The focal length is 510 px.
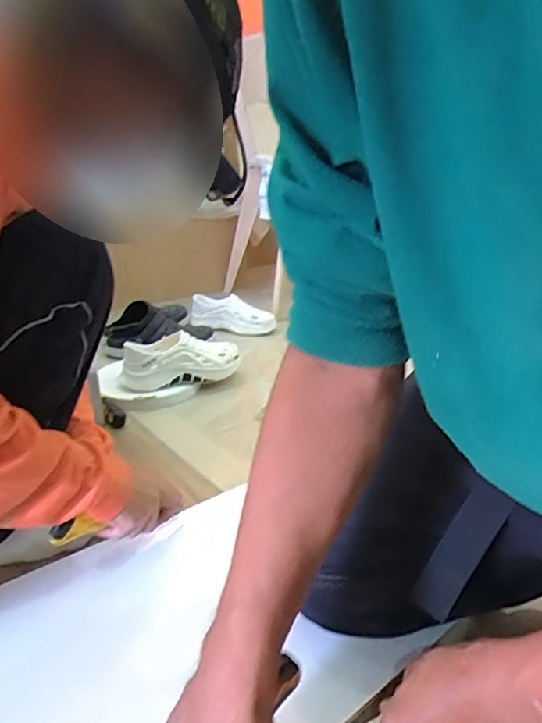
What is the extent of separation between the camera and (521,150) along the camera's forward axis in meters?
0.175

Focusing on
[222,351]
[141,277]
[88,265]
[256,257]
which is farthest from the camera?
[256,257]

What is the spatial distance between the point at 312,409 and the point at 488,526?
19.0cm

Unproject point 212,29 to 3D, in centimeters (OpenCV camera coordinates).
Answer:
(-6.1, -34.6, 53.0)

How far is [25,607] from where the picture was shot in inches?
21.29

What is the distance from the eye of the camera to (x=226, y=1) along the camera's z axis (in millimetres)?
547

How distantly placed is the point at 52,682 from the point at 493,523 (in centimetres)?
47.5

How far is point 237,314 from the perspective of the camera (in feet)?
4.737

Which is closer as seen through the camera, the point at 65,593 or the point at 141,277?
the point at 65,593

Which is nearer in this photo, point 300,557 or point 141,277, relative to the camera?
point 300,557

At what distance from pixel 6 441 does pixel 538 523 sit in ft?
1.439

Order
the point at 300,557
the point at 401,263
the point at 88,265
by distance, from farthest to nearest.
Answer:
the point at 88,265
the point at 300,557
the point at 401,263

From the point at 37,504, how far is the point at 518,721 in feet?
1.403

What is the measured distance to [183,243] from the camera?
165.1 cm

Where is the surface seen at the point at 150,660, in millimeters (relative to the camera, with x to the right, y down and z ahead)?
(-139, 345, 587)

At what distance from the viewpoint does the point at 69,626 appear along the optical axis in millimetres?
552

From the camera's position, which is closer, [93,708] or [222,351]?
[93,708]

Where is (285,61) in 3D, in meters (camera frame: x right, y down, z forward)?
(0.007, -0.138, 0.233)

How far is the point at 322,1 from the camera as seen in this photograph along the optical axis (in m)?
0.214

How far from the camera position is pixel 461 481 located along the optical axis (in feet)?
1.344

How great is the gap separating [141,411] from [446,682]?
73.4 cm

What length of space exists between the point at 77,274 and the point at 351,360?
31.6 cm

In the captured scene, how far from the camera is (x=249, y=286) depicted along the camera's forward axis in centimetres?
198.0
